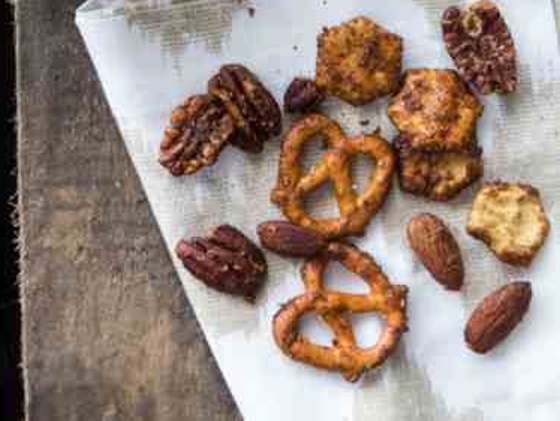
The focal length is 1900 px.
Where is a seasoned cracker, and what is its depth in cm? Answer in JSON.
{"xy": [436, 110], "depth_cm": 50.3}
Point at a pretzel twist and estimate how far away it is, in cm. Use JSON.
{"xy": [339, 313], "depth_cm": 51.3}
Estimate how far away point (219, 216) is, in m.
0.521
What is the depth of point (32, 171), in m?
0.529
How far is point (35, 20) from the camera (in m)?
0.525
